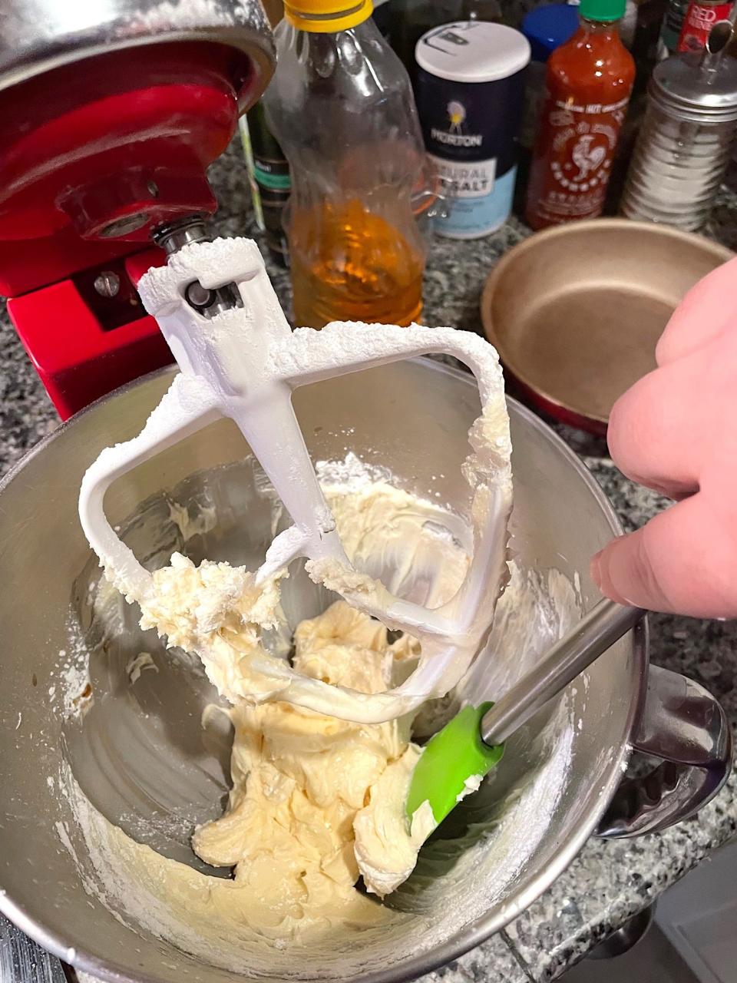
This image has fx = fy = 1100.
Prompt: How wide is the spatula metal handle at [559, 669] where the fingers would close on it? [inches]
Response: 0.5 in

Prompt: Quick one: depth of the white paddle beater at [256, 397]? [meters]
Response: 0.396 m

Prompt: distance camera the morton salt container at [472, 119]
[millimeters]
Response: 605 mm

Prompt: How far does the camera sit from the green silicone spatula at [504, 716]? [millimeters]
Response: 436 mm

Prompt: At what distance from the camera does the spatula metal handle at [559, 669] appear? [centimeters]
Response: 40.4 cm

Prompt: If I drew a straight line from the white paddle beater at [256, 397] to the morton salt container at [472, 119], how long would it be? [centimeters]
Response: 28.7 cm

